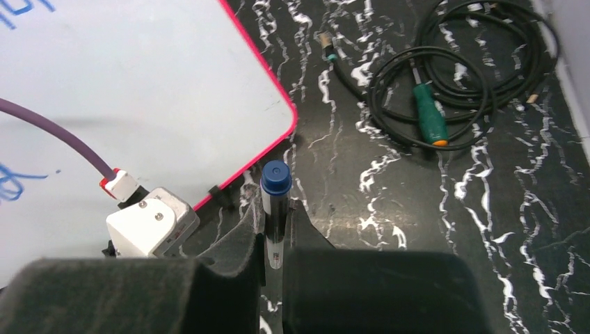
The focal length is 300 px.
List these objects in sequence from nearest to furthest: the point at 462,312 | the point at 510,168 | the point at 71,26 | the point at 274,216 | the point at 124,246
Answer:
the point at 462,312 < the point at 274,216 < the point at 124,246 < the point at 71,26 < the point at 510,168

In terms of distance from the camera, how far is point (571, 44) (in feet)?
1.27

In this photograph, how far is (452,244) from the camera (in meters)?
0.33

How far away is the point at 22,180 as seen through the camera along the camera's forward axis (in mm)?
279

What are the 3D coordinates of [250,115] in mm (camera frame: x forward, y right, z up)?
(344, -51, 63)

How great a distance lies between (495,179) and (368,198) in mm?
147

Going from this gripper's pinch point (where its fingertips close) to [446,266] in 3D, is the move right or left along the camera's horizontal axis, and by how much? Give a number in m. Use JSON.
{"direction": "right", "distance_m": 0.024}

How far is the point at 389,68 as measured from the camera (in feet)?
1.28

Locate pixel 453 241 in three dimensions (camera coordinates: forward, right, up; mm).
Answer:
(331, 175, -79)

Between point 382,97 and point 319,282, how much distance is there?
15.54 inches

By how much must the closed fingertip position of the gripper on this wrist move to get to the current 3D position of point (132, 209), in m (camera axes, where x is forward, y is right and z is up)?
(0.073, -0.113, -0.012)

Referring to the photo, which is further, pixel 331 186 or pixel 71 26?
pixel 331 186

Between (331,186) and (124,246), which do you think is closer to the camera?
(124,246)

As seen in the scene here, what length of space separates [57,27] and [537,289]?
20.01 inches

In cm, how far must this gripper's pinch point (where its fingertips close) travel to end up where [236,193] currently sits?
24.8

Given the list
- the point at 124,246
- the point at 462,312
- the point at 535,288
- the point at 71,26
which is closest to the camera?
the point at 462,312

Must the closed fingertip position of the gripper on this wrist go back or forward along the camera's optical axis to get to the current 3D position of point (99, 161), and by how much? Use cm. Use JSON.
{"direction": "forward", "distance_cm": 5.9}

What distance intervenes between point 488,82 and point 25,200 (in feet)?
1.72

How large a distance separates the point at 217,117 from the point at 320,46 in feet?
0.67

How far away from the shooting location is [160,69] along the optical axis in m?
0.29

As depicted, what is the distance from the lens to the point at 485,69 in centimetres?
38.8

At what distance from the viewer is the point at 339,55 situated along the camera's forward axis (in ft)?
1.40

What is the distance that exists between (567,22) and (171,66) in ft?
1.64

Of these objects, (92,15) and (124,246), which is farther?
(92,15)

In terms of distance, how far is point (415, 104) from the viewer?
0.39m

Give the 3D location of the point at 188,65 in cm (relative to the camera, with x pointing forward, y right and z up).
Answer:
(29.7, -10.6, 10.4)

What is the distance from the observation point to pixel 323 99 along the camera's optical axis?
41.1 cm
